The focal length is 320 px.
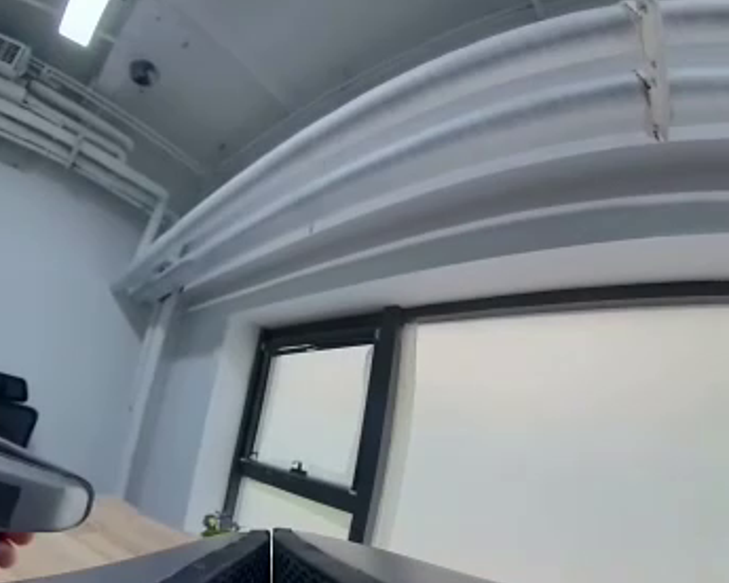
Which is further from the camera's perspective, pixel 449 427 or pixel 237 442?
pixel 237 442

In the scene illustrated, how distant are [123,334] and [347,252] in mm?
1863

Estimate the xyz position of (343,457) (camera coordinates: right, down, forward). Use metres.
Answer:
(-0.067, 0.753, 1.344)

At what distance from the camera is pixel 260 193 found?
3.859ft

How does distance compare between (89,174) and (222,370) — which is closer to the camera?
(222,370)

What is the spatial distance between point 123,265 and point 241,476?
6.270ft

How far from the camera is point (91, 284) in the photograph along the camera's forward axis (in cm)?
185.6

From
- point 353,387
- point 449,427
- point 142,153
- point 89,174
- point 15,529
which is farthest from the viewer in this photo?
point 142,153

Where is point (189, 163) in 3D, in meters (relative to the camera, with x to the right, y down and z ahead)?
(-1.366, -1.138, 2.400)

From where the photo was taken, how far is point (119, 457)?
4.860 feet

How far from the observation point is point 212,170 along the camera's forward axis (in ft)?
8.498

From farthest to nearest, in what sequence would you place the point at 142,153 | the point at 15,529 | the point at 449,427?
the point at 142,153, the point at 449,427, the point at 15,529

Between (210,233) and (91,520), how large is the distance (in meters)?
1.426

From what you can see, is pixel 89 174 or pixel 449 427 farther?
pixel 89 174

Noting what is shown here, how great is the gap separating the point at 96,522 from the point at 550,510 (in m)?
1.436

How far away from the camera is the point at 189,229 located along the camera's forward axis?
1.389 meters

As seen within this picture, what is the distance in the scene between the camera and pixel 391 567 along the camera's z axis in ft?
0.230

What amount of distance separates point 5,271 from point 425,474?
2817 millimetres

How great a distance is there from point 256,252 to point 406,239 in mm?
784

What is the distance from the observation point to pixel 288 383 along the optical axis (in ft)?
5.671

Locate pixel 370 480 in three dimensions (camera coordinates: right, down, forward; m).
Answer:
(0.060, 0.741, 1.149)

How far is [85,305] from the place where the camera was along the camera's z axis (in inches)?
69.91

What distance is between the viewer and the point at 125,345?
1964 mm
